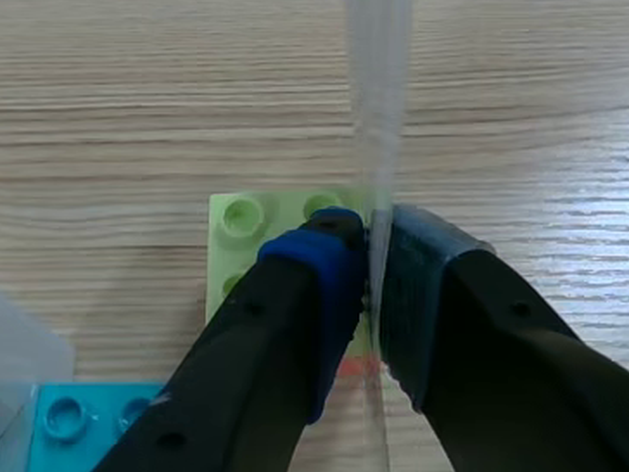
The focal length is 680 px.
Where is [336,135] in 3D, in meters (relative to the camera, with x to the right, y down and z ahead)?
(0.006, -0.028, 0.190)

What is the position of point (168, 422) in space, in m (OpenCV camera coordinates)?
(-0.015, 0.019, 0.071)

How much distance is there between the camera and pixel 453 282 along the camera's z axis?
0.329ft

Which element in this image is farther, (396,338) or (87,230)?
(87,230)

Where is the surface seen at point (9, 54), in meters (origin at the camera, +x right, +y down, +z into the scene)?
(-0.097, -0.058, 0.213)

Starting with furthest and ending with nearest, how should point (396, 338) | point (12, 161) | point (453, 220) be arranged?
point (12, 161) → point (453, 220) → point (396, 338)

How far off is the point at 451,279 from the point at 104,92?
14.2 cm

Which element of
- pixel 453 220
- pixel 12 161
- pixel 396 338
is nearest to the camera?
pixel 396 338

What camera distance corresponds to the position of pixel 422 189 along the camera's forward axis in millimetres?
181

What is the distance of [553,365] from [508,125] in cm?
12.0

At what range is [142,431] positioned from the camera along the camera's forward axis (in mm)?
70

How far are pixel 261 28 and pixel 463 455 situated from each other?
0.487 feet

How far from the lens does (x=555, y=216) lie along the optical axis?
0.17m

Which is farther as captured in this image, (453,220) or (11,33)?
(11,33)

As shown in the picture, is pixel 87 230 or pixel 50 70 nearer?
pixel 87 230

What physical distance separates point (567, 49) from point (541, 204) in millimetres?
51

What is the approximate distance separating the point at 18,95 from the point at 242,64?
70 millimetres

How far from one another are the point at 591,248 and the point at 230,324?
0.373ft

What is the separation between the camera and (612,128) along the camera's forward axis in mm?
183

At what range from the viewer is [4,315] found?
0.13 m

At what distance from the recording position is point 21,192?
193 mm

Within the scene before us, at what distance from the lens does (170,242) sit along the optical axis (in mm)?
182

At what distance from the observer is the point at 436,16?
202 mm
